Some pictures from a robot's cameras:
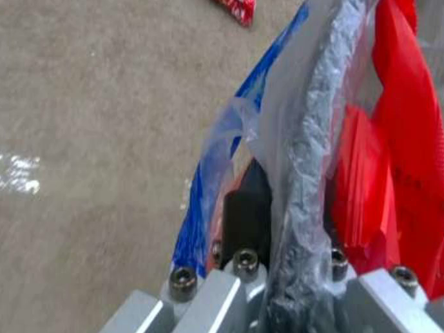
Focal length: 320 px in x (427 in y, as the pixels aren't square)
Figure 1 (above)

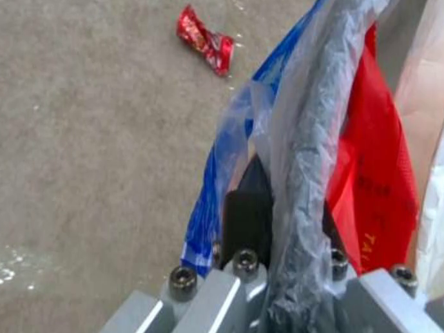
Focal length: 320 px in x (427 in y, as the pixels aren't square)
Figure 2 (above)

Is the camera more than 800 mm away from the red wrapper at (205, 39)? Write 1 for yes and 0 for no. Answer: 0
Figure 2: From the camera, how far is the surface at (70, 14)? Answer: Maybe 580 mm.
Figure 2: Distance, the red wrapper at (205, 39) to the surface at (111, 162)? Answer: I'd say 252 mm.
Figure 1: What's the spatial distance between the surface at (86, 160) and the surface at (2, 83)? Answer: I get 153 mm.
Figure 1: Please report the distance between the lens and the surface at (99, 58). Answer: The depth is 566 mm.
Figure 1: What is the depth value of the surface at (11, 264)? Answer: 416 mm from the camera.
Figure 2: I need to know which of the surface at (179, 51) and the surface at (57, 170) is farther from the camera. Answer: The surface at (179, 51) sits farther back.
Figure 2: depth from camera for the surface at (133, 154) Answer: Roughly 522 mm.
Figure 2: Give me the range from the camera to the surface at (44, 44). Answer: That's 544 mm.
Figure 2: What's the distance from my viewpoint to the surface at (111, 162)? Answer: Depth: 504 mm.
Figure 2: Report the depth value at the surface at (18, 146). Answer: That's 470 mm.
